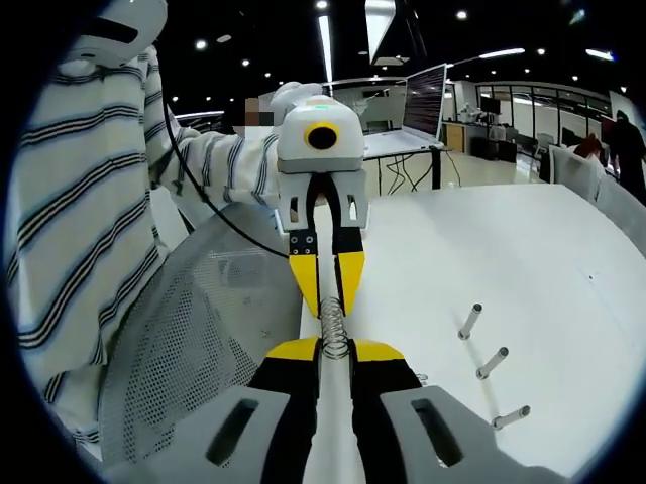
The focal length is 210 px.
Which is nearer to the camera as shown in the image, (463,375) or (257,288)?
(463,375)

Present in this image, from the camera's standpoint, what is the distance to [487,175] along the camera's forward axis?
2.63 meters

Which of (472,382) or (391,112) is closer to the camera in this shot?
(472,382)

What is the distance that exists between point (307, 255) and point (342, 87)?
6206 mm

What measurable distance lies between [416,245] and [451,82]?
6301 millimetres

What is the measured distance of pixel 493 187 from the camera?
571mm

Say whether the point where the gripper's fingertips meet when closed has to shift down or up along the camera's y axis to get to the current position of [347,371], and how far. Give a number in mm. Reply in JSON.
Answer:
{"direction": "down", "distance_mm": 84}

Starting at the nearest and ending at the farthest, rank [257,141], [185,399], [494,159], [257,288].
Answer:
1. [185,399]
2. [257,141]
3. [257,288]
4. [494,159]

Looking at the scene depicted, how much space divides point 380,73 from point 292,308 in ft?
20.63

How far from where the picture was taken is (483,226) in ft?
1.31

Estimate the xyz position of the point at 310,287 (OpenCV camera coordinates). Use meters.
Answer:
(-0.015, 0.030, 0.153)

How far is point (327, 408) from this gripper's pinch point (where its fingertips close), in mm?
128

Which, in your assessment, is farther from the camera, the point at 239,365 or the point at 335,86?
the point at 335,86

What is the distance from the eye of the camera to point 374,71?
13.823 ft

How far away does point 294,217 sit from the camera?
0.575 feet

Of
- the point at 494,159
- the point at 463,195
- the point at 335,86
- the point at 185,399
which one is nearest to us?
the point at 185,399

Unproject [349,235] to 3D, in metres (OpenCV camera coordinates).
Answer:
(0.014, -0.009, 0.169)

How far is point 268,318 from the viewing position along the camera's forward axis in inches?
11.66

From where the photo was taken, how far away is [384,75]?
425.6 cm

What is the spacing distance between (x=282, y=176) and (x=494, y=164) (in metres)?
4.64

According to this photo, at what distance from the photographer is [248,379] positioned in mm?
218

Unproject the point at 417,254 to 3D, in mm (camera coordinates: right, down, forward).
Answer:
(156, 15, 369)

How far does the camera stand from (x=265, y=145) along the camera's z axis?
0.25m

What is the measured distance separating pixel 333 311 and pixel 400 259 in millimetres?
254

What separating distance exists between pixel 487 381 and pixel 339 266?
220mm

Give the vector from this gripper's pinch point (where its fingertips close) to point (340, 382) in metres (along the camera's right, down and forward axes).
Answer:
(0.006, 0.093, 0.083)

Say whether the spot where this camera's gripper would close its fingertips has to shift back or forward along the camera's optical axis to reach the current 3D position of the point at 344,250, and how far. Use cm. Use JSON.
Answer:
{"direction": "forward", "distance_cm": 3.7}
